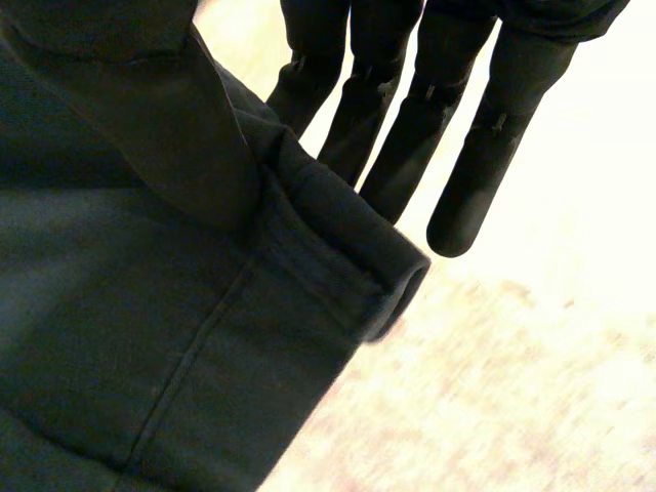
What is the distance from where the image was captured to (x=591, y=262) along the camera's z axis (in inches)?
23.24

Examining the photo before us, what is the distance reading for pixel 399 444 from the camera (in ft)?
2.055

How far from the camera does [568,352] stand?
0.579m

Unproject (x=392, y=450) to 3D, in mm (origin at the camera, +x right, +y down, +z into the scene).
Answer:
(106, 325, 628)

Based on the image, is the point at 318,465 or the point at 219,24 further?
the point at 219,24

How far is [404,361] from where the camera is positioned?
25.43 inches

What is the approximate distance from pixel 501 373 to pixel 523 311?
0.099 m

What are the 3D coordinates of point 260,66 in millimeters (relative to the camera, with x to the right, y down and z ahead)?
(-129, -360, 819)

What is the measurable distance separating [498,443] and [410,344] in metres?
0.186

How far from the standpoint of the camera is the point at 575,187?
2.021 ft

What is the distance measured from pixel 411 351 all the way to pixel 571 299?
248mm

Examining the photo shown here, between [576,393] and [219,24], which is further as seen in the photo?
[219,24]

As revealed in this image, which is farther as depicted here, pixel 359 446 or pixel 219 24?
pixel 219 24

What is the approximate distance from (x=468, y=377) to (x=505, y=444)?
0.104m

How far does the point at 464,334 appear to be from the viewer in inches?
24.61

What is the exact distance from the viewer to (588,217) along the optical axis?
60.3 cm

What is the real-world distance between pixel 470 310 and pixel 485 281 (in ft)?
0.165

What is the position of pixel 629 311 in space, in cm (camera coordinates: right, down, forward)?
(43.3, 9.7, 56.6)

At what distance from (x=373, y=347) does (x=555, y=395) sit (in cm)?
27.0

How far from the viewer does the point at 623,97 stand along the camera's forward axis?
0.622m

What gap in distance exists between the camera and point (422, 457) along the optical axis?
0.614 meters
